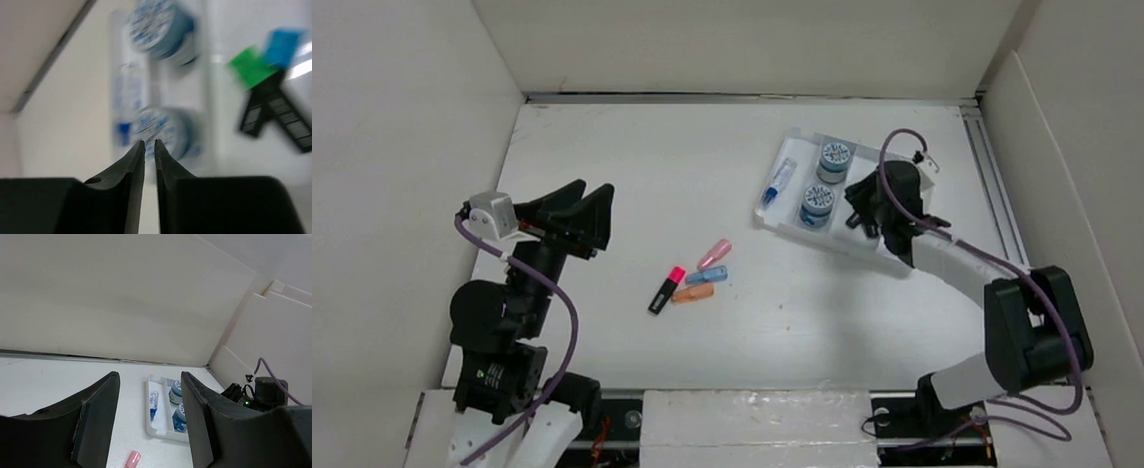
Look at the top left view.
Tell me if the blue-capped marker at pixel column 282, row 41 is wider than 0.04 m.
no
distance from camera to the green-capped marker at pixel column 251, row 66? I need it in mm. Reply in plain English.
The range from the camera to the green-capped marker at pixel column 251, row 66 is 194 mm.
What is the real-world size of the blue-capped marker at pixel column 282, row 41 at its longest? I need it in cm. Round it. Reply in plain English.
In the real world, the longest dimension of the blue-capped marker at pixel column 282, row 41 is about 4 cm.
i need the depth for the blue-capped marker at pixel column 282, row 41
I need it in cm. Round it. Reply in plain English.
The estimated depth of the blue-capped marker at pixel column 282, row 41 from the camera is 17 cm.
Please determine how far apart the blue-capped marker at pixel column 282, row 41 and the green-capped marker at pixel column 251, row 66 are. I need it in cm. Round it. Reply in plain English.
Straight-line distance, the blue-capped marker at pixel column 282, row 41 to the green-capped marker at pixel column 251, row 66: 3 cm.
